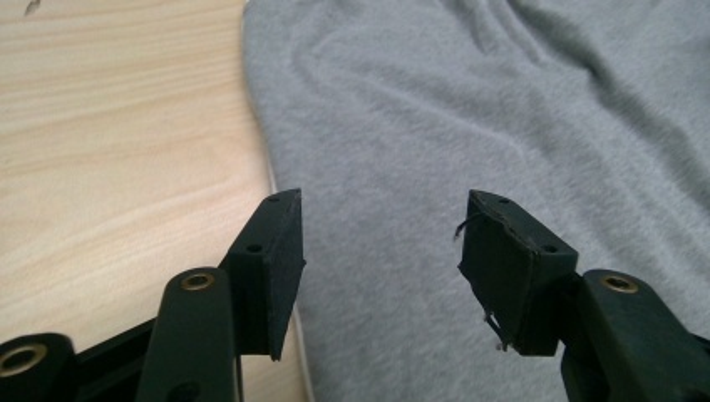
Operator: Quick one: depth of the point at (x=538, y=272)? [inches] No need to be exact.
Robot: It's 3 in away.
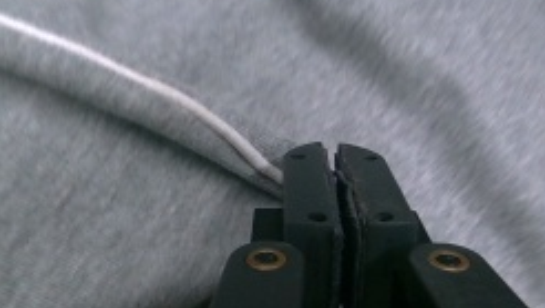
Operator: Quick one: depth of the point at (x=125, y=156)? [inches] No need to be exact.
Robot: It's 4 in away.
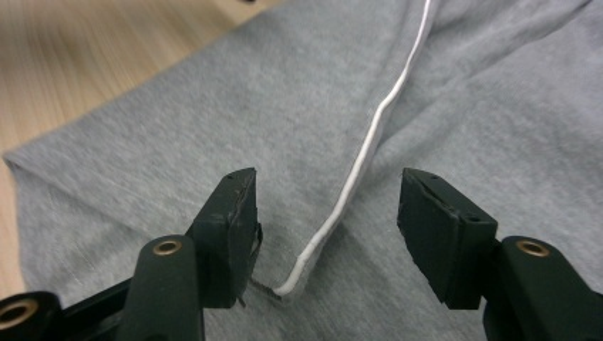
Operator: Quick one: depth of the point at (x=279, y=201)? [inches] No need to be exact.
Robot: It's 5 in away.
